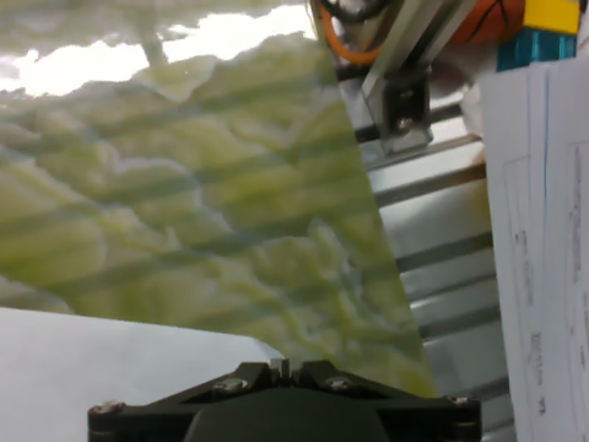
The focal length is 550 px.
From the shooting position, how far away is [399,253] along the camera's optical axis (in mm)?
316

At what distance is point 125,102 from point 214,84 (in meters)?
0.05

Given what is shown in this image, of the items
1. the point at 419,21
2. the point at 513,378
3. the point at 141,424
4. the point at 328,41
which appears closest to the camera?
the point at 141,424

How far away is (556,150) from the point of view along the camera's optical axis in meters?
0.28

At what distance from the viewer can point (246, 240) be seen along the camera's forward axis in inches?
12.08

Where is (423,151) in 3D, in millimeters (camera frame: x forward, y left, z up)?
(327, -77, 41)

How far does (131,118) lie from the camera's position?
0.31 meters

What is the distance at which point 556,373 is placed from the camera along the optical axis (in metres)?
0.30

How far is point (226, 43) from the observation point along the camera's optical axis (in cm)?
32.4

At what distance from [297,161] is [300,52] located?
67mm

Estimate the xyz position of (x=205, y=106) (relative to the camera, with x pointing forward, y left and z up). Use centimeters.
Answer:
(31.6, 5.1, 6.6)

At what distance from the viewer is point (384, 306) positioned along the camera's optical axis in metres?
0.31

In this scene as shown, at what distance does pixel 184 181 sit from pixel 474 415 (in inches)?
8.80

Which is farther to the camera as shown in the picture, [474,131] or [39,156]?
[474,131]

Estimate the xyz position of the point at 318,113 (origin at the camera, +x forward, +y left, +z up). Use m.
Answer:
(0.323, -0.014, 0.063)

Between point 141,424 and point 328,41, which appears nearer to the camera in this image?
point 141,424

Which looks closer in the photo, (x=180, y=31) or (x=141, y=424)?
(x=141, y=424)

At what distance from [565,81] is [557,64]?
11 millimetres

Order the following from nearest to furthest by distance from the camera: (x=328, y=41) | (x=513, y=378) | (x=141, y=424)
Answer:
(x=141, y=424), (x=513, y=378), (x=328, y=41)

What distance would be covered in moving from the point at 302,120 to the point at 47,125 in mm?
141

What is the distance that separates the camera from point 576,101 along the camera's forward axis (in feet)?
0.93

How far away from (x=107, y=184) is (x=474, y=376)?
228 mm

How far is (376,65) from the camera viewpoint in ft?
0.96
